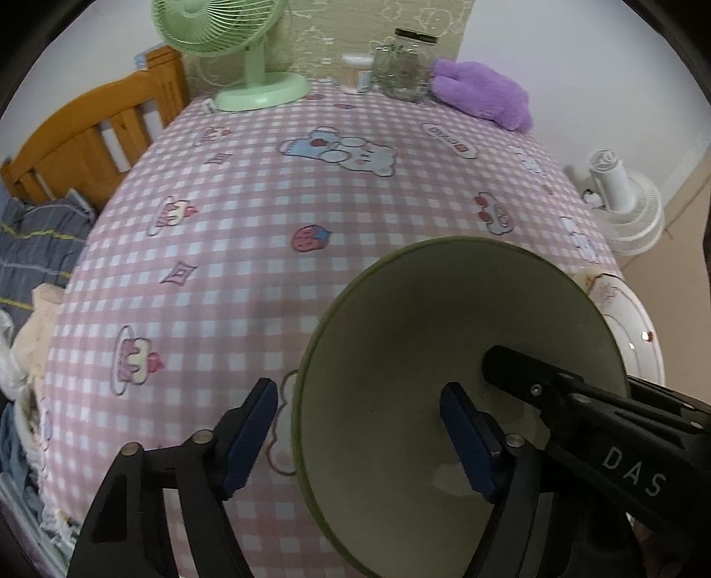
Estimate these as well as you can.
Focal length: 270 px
Query: What depth would a depth sensor at the camera report for the spot at pixel column 173, row 138? A rough figure will do.
Result: 27 cm, roughly.
Query: Please determine how far apart the top green bowl at column 444, row 347 and the spot at pixel column 501, row 164 are. A rough figure will do.
Result: My estimate is 34 cm.
Query: The spot at pixel column 142, row 375 closer than 10 cm to the lens? Return a boolean.
Result: false
